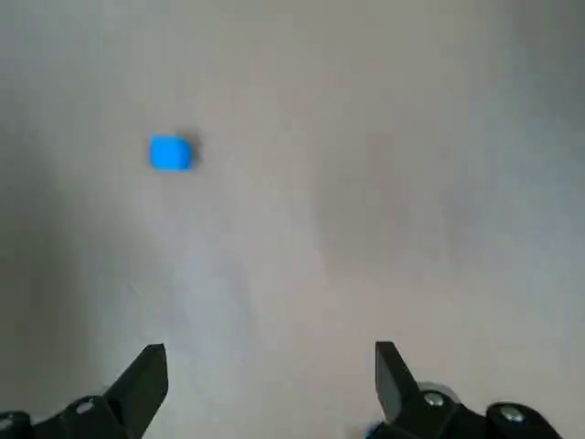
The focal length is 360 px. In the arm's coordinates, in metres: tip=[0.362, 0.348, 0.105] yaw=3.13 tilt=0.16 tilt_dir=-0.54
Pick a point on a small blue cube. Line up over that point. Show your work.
Small blue cube: at (171, 153)
Where the gripper would land: (301, 291)
Gap right in the image ≈ -0.085 m
Gap up in the image ≈ 0.098 m
Image right, in the arm's axes = (cos(yaw), sin(yaw)) = (cos(3.13), sin(3.13)) = (-1.000, 0.012)
Image up, in the arm's axes = (-sin(yaw), cos(yaw)) = (-0.012, -1.000)
Move = gap right * image right + gap up * image up = -0.085 * (-1.000, 0.012) + 0.098 * (-0.012, -1.000) = (0.084, -0.099) m
Target = tip + move = (0.362, 0.348) + (0.084, -0.099) = (0.446, 0.249) m
Distance to move = sqrt(0.084^2 + (-0.099)^2) = 0.130 m
Lined up to begin with (within 0.02 m)? 0.130 >= 0.02, so no
